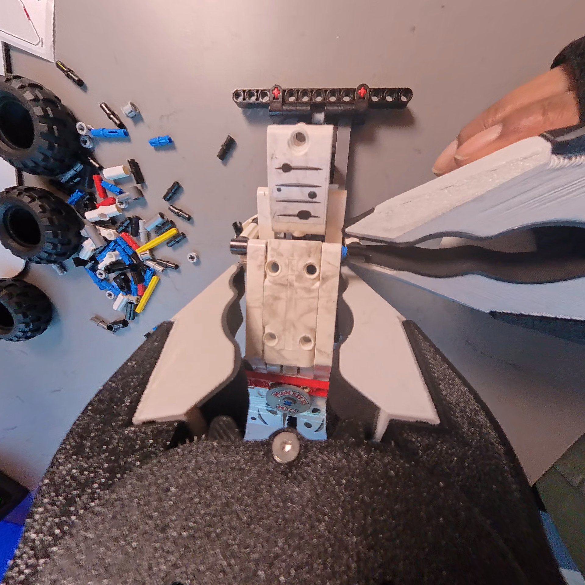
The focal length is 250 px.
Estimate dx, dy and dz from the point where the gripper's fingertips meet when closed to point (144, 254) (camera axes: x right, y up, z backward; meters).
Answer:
(-0.115, 0.015, -0.038)

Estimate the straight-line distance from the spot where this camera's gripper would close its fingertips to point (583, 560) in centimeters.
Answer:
32.7

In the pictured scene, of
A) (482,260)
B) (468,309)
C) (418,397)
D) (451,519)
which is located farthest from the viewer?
(468,309)

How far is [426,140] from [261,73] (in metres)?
0.110

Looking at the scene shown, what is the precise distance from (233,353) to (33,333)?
24.6cm

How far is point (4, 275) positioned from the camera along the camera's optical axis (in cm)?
21.7

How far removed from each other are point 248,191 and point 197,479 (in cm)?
16.7

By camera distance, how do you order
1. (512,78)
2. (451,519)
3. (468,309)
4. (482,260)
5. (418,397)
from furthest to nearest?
1. (468,309)
2. (512,78)
3. (482,260)
4. (418,397)
5. (451,519)

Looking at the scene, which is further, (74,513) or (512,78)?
(512,78)

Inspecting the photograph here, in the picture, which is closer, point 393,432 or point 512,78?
point 393,432

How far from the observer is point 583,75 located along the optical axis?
71 mm

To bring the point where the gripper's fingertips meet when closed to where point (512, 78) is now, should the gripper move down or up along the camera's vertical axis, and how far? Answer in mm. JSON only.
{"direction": "up", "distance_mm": 105}

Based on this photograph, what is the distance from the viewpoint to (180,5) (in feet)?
0.477

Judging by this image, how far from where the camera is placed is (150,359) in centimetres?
7.7

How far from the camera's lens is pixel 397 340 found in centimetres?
8.5

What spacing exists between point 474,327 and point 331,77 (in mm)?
195

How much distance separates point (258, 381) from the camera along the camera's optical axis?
0.124 metres

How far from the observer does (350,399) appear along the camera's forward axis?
7.1cm

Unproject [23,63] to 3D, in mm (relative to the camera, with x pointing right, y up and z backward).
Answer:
(-181, 154, -165)

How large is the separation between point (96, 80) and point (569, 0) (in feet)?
0.899

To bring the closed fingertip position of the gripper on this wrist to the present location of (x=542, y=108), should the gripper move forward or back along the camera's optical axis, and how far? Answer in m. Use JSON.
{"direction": "back", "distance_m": 0.077}

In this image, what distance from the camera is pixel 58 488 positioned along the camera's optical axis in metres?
0.049

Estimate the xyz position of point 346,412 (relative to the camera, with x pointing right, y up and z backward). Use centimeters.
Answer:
(1.7, -3.7, -7.5)

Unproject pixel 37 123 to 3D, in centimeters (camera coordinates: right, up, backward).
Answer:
(-15.7, 10.4, -15.1)

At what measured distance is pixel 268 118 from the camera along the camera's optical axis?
158 mm

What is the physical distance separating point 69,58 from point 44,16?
0.022 m

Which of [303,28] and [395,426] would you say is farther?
[303,28]
